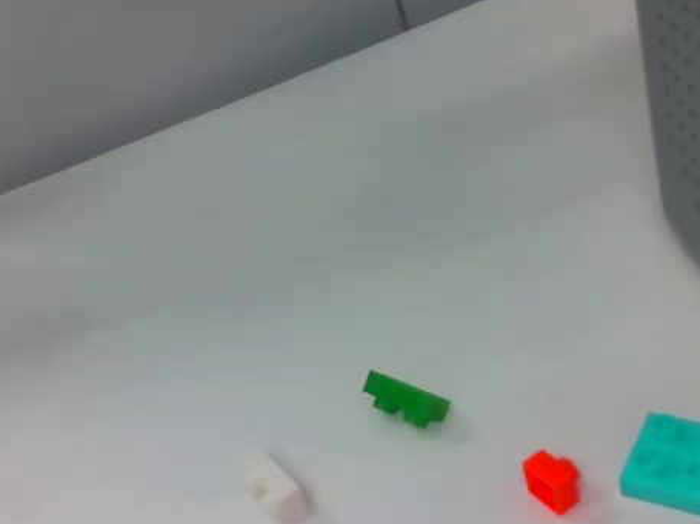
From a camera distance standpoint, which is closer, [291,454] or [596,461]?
[596,461]

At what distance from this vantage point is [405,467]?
0.357 meters

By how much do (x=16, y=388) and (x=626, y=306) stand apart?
29.8 centimetres

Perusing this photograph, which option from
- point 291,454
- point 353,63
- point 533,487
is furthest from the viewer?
point 353,63

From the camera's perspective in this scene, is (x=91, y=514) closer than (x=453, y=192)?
Yes

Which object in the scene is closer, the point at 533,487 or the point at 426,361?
the point at 533,487

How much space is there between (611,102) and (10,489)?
1.191 ft

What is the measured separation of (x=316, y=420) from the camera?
1.278 feet

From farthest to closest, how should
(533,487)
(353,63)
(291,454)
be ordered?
(353,63), (291,454), (533,487)

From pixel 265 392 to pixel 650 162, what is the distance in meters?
0.218

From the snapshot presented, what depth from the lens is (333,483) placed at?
36.0 centimetres

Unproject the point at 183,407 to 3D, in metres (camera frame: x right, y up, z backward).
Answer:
(-0.076, -0.067, -0.420)

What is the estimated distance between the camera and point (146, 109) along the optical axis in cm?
66.7

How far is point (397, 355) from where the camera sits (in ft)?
1.335

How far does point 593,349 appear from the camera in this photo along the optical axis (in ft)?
1.240

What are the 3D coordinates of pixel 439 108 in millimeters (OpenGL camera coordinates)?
(53, 92, -566)

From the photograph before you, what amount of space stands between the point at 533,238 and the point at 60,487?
0.243 metres

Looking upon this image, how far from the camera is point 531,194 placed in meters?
0.471

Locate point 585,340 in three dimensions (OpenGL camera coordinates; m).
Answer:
(0.095, -0.032, -0.383)

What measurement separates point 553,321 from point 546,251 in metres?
0.048

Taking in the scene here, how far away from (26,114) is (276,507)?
0.408 metres

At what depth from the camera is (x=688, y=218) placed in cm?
38.0

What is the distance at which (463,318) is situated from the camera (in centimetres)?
41.4
